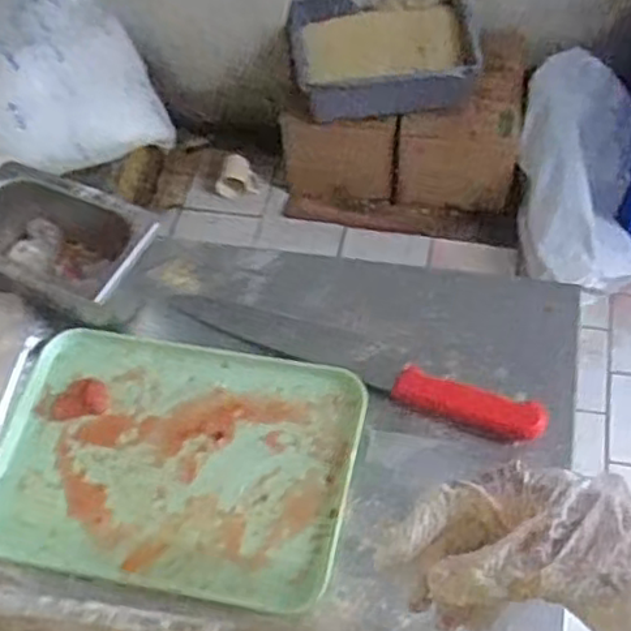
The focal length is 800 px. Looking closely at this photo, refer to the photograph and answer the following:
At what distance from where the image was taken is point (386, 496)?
654 millimetres

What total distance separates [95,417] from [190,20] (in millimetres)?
1291

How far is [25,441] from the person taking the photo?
2.300 ft

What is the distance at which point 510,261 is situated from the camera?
6.025 ft

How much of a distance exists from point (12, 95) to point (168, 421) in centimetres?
120.2

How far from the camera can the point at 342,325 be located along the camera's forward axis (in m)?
0.750

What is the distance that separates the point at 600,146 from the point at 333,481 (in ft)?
4.391

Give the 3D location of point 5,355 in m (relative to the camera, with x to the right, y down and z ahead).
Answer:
(-0.272, 0.036, 0.716)

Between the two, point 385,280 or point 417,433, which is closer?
point 417,433

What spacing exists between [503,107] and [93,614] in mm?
1458

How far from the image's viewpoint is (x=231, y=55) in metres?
1.801

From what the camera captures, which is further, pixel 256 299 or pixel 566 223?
pixel 566 223

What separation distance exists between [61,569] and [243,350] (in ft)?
0.799

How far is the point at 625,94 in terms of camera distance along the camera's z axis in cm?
173.1

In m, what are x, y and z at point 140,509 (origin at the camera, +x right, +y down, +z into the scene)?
(-0.147, 0.163, 0.667)

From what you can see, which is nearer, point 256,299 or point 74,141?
point 256,299

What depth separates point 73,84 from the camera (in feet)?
5.610

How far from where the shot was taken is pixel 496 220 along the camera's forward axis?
188.9 cm

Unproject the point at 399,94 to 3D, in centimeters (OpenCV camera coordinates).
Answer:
(17.3, -44.8, 165.6)

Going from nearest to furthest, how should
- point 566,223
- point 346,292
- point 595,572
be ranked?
point 595,572 → point 346,292 → point 566,223

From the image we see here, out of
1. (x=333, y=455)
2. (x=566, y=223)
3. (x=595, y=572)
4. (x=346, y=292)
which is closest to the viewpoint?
(x=595, y=572)

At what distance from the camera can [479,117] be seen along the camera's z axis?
5.505ft

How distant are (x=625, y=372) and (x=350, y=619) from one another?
4.000ft
